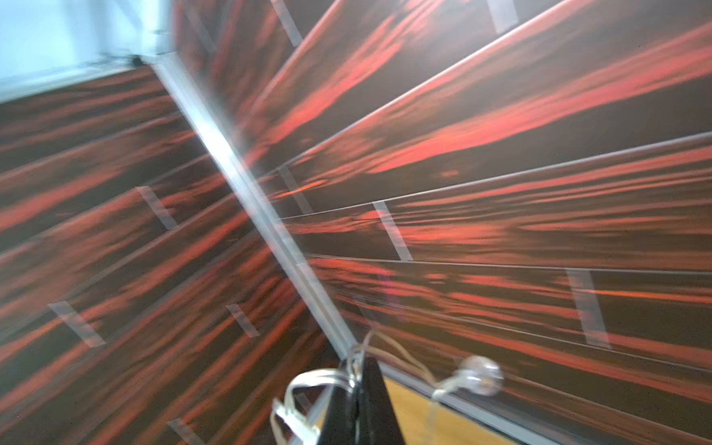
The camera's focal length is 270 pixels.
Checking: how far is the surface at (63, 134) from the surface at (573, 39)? About 83.9 cm, straight-line.
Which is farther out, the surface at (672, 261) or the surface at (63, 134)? The more distant is the surface at (63, 134).
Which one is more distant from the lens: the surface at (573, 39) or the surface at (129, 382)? The more distant is the surface at (129, 382).
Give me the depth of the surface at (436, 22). Roughly 24.0 cm.
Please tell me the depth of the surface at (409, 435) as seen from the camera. Roughly 61.4 cm.
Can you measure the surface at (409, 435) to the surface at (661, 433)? It's about 42.7 cm.
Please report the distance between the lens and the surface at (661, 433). Depth: 33.6 cm.
